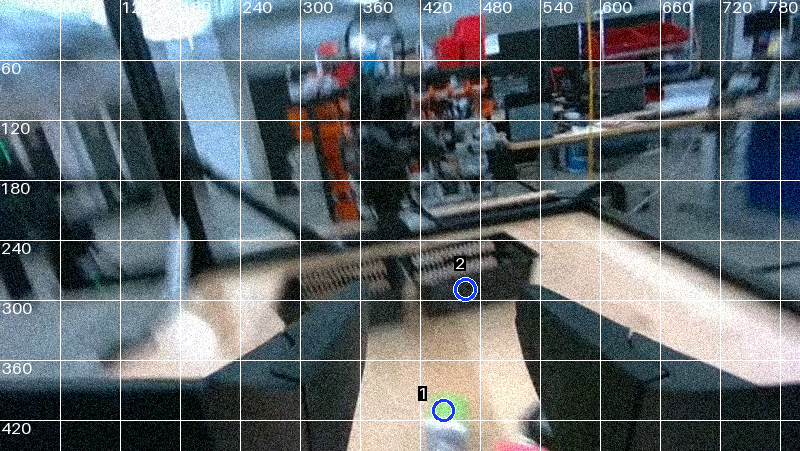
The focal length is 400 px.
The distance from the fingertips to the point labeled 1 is 21 cm.
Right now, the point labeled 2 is 36 cm from the gripper tips.
